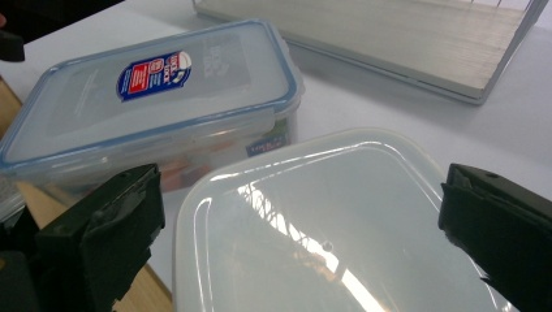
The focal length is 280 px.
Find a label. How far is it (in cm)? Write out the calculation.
Position in the image: (155, 74)
Edges: (118, 84), (190, 66)
Span in the image = sqrt((190 - 118)^2 + (84 - 66)^2) = 74 px
Physical span ≈ 5.3 cm
Distance = focal length * physical span / span in the image = 280 * 5.3 / 74 = 20.1 cm
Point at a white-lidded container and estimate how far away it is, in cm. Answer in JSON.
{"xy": [181, 100], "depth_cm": 17.9}
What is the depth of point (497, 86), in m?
0.247
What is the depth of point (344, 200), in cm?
18.9
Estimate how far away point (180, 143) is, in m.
0.171
